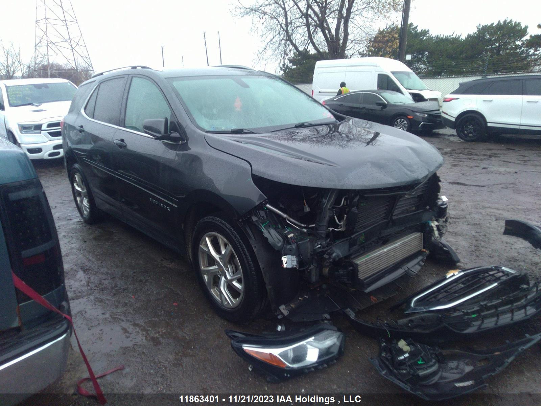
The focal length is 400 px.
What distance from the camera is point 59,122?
9.10 metres

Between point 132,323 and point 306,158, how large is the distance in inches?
74.1

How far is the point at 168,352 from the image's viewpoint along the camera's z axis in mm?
2781

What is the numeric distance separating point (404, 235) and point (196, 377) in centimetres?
186

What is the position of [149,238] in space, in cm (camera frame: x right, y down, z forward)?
(-145, 43, 477)

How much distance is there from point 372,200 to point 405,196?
16.6 inches

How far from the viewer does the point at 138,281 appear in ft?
12.3

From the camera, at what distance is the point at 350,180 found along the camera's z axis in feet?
8.08

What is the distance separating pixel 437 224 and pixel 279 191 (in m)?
1.58

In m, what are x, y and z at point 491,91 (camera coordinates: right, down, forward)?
(6.08, -3.06, 10.95)

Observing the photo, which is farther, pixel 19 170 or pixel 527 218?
pixel 527 218

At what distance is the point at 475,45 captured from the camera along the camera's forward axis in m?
30.9

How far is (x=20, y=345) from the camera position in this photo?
5.90ft

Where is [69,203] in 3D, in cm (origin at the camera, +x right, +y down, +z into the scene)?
(-322, 1, 636)

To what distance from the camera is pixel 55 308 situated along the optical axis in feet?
6.74

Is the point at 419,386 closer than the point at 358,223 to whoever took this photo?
Yes

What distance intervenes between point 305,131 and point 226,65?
1763 mm

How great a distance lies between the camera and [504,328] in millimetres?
2490

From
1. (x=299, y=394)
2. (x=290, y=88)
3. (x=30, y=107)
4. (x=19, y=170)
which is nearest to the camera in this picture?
(x=19, y=170)

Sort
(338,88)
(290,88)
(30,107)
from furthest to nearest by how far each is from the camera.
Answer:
1. (338,88)
2. (30,107)
3. (290,88)

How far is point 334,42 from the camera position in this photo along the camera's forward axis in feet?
87.4

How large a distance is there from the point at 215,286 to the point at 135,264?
51.8 inches

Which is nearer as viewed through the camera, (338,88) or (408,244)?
(408,244)
